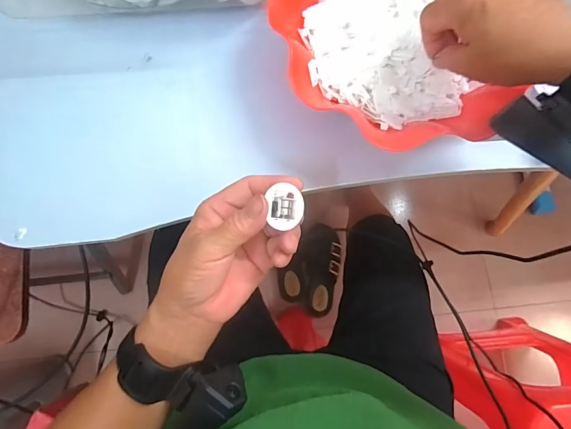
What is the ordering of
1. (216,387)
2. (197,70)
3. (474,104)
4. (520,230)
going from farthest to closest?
(520,230), (197,70), (474,104), (216,387)

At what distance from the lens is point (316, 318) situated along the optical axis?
0.965 metres

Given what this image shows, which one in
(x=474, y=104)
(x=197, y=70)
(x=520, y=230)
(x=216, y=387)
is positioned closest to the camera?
(x=216, y=387)

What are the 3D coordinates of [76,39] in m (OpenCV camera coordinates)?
(-0.204, -0.171, 0.361)

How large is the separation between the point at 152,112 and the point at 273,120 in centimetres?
12.3

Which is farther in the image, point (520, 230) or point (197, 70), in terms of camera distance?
point (520, 230)

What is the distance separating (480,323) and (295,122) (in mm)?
878

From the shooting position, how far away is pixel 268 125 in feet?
1.209

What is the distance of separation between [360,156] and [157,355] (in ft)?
0.802

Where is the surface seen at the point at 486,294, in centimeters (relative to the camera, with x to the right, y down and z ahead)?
(52.8, 20.9, 98.5)

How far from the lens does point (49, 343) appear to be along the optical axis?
1.025m

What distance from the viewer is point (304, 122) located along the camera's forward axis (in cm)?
36.3

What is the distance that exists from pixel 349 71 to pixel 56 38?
285 millimetres

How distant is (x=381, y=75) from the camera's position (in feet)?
1.092

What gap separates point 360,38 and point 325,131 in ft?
0.295

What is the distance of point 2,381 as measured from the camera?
0.950m

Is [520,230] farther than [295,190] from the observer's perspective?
Yes

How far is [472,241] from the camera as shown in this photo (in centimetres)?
101.1

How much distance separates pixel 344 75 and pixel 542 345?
0.794m

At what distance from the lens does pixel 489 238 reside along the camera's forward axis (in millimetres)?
997

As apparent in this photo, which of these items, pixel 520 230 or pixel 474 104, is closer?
pixel 474 104

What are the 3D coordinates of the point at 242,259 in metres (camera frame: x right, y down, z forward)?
(-0.034, 0.036, 0.297)

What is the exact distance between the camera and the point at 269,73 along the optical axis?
1.202ft
